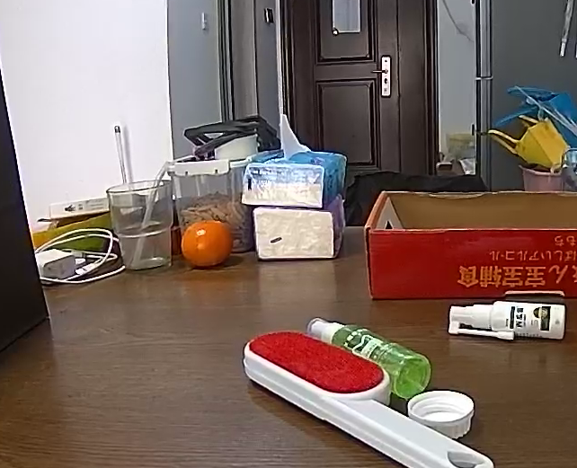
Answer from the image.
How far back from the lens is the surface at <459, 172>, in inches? Depth: 184 in.
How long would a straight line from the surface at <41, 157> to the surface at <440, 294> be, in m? My estimate is 3.07 m.
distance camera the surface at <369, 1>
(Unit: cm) It's 502 cm away.
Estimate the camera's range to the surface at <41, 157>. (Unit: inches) Approximately 131 in.
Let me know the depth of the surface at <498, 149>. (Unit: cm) The depth is 335 cm.
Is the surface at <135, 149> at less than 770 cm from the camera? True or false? True
